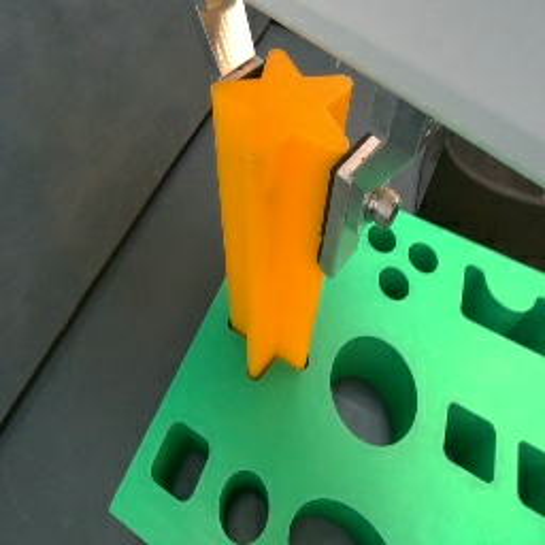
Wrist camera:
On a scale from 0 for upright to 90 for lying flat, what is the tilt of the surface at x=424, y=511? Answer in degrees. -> 89
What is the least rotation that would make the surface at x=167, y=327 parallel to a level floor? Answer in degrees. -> 0
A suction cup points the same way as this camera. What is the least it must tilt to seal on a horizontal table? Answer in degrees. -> 36
